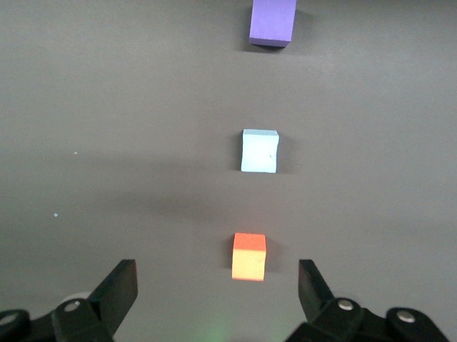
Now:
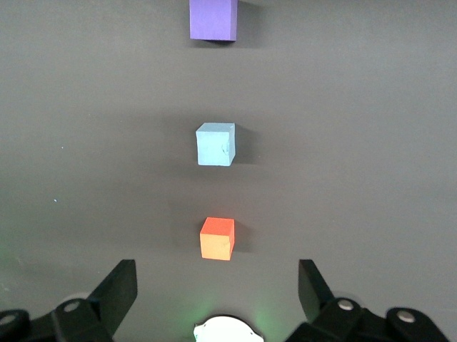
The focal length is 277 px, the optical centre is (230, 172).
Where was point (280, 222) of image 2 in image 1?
[314, 238]
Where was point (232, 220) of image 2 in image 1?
[263, 236]
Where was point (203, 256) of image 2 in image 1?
[234, 275]
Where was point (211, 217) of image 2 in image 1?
[239, 233]
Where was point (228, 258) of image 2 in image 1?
[261, 277]
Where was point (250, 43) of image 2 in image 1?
[299, 50]
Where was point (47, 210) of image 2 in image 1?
[43, 227]
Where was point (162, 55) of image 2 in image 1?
[206, 57]
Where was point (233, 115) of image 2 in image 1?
[275, 122]
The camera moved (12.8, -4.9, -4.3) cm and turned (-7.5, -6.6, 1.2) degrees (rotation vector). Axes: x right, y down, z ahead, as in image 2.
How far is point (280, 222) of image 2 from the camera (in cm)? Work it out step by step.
Same point in image 1: (314, 238)
Lens distortion: small
Corrected for the turn = (314, 238) rotated by (7.5, 6.6, -1.2) degrees = (349, 200)
Parallax in x = 349 - 280 = 69 px
Pixels from centre = 349 - 230 = 119 px
Depth = (focal length * move right - pixels from centre * move ahead) / parallax = (277 * 12.8 - 119 * (-4.3)) / 69 = (3545.6 - (-511.7)) / 69 = 4057.3 / 69 = 58.8 cm
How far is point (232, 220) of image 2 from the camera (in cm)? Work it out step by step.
Same point in image 1: (263, 236)
Lens distortion: small
Corrected for the turn = (263, 236) rotated by (7.5, 6.6, -1.2) degrees = (296, 199)
Parallax in x = 296 - 232 = 64 px
Pixels from centre = 296 - 230 = 66 px
Depth = (focal length * move right - pixels from centre * move ahead) / parallax = (277 * 12.8 - 66 * (-4.3)) / 64 = (3545.6 - (-283.8)) / 64 = 3829.4 / 64 = 59.8 cm
